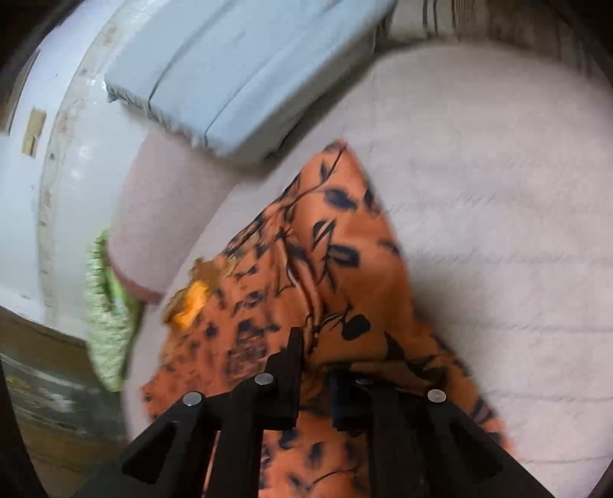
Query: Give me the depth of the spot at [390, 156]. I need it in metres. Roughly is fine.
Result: Maybe 0.15 metres.
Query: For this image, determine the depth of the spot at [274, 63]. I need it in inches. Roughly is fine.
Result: 7 inches or so.
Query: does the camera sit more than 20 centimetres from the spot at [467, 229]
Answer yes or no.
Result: No.
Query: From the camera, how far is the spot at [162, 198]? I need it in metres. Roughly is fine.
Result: It's about 0.38 metres away.
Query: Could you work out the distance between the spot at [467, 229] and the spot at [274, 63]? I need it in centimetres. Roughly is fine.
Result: About 24 centimetres, straight-line.
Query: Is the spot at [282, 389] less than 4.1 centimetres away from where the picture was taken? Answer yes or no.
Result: No.
